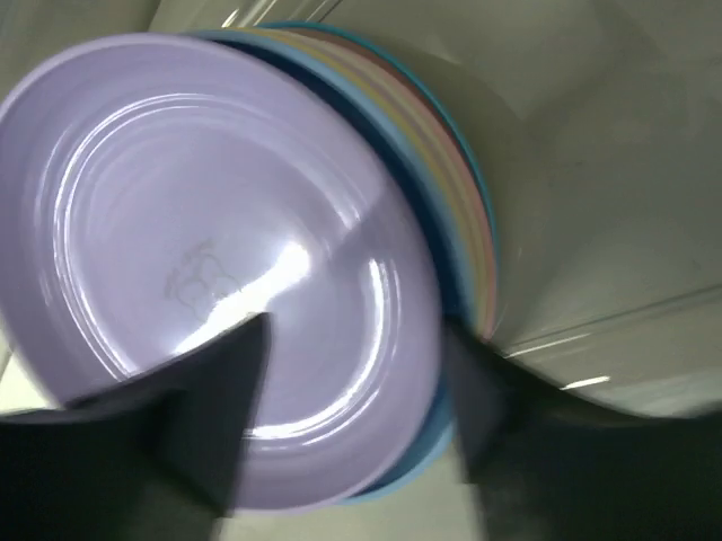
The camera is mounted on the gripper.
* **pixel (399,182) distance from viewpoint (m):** 0.124
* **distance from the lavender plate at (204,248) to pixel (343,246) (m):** 0.061
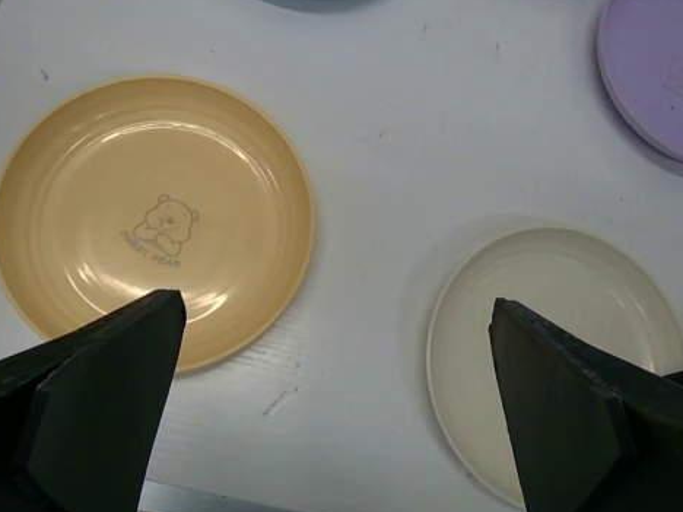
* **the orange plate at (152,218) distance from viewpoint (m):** 0.384
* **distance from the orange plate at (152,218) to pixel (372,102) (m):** 0.184
